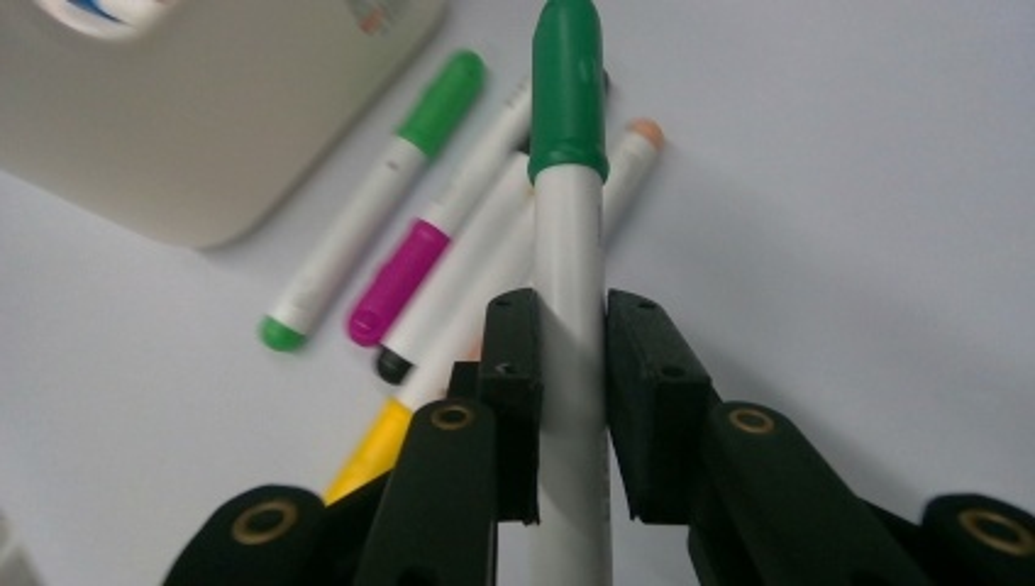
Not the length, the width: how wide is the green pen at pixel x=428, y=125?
1.4 cm

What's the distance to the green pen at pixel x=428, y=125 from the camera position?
20.2 cm

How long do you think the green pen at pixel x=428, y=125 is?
13.4 cm

